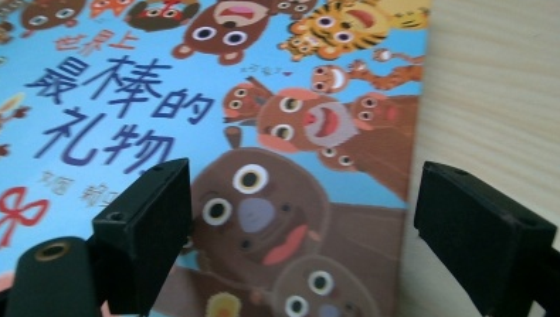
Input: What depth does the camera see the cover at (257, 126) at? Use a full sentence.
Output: Relative to the camera, the cover at (257, 126) sits at a depth of 12.4 cm.
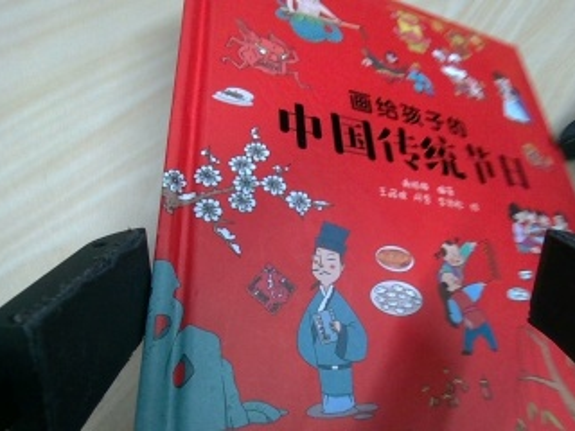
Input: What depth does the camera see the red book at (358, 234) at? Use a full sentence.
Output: Relative to the camera, the red book at (358, 234) sits at a depth of 11.4 cm.
